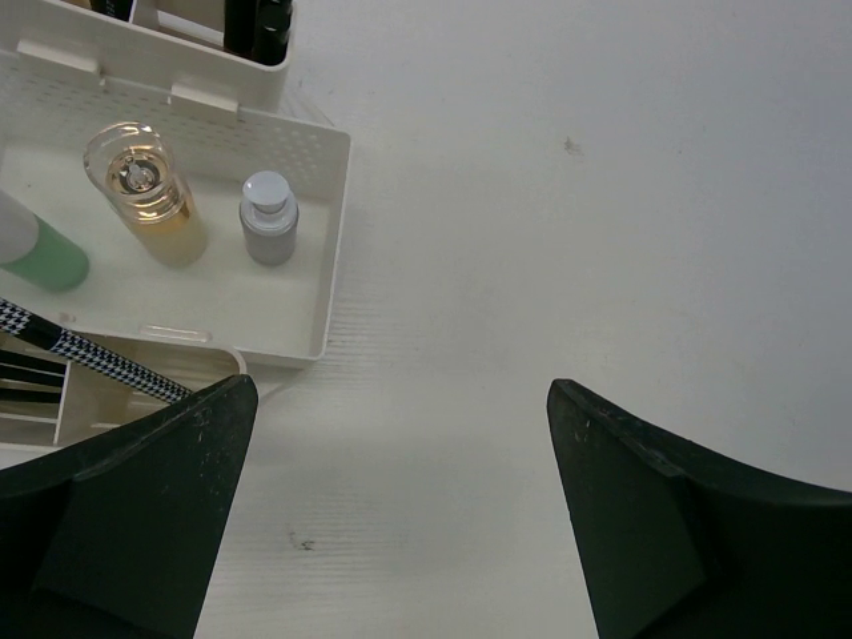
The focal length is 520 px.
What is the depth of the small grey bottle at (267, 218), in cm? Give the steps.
Real size ≈ 2.9 cm
Endpoints: (240, 218), (298, 218)
Size in pixels = 298 − 240 = 58 px
Depth = focal length × real size / size in pixels = 520 × 2.9 / 58 = 26.0 cm
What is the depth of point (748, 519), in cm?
6.0
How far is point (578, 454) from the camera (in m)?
0.123
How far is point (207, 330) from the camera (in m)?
0.323
